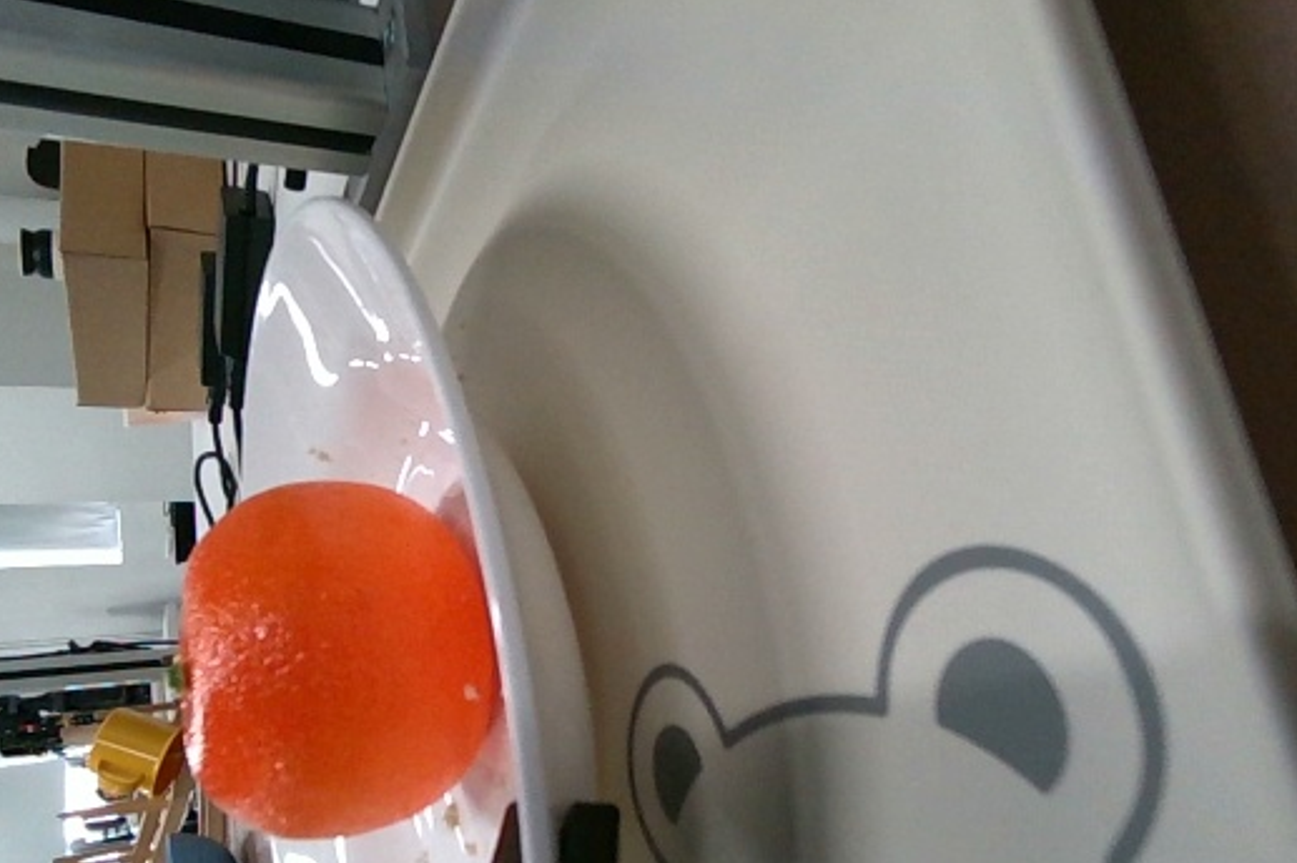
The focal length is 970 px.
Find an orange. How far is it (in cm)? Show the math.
Location: (337, 656)
Edge pixels: (332, 481), (346, 835)
Apparent size = sqrt((346 - 332)^2 + (835 - 481)^2) = 354 px
Actual size ≈ 7.0 cm
Distance = focal length * actual size / apparent size = 970 * 7.0 / 354 = 19.2 cm
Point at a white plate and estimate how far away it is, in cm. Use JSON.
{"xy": [354, 400], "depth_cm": 25.1}
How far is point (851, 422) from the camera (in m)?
0.12
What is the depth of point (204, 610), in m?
0.18
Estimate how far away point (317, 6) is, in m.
0.30
